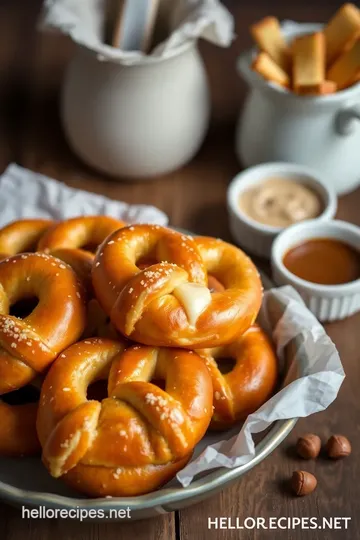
Exceeds 20 centimetres in width: the pretzel at <123, 418>? Reply YES or NO. -> NO.
Looking at the breadstick at <308, 61>, how wide is it in cm? -> ~2.3 centimetres.
How long is the small white bowl at <258, 230> in actual size in cm? -> ~7.7 centimetres.
Determine whether the white ceramic pitcher at <136, 111> is wider than 20 centimetres. Reply YES or NO. -> NO.
whats closer to the camera the pretzel at <123, 418> or the breadstick at <308, 61> -> The pretzel.
